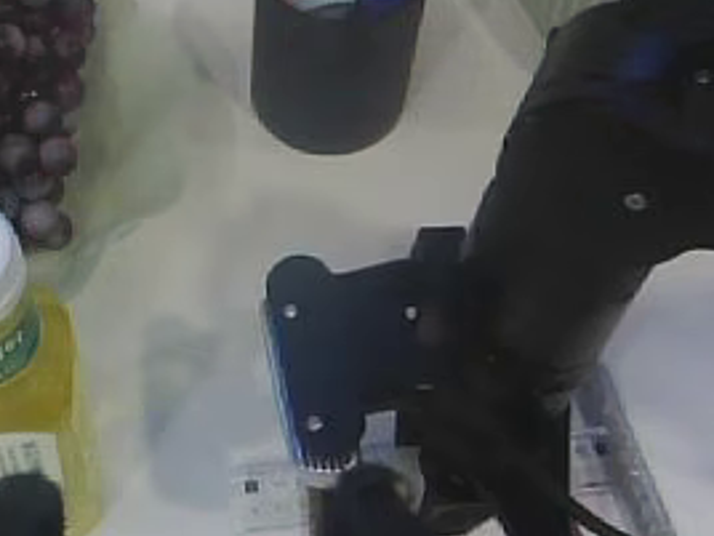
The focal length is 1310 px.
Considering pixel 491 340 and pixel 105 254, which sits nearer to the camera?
pixel 491 340

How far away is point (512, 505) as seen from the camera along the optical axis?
18.29 inches

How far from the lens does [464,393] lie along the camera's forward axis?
448 millimetres

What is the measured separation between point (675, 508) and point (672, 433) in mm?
34

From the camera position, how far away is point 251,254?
630 millimetres

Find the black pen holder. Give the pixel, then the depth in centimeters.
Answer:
(347,20), 57.1 centimeters

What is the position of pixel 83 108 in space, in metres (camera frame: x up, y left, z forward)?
(0.080, 0.136, 0.642)

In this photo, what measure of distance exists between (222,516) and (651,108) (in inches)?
10.88

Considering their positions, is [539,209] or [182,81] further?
[182,81]

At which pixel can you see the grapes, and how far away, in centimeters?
[1,89], 57.7 centimeters

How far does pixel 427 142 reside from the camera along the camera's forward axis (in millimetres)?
672

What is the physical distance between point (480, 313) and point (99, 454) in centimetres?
21.2

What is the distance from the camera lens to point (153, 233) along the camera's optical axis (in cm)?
63.1

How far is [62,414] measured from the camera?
0.446 meters

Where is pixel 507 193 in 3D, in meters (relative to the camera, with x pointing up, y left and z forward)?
(0.023, -0.046, 0.415)

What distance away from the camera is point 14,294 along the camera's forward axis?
398 mm

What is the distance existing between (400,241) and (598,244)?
0.809 feet

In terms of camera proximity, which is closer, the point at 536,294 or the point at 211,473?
the point at 536,294

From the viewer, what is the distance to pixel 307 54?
59.5 cm
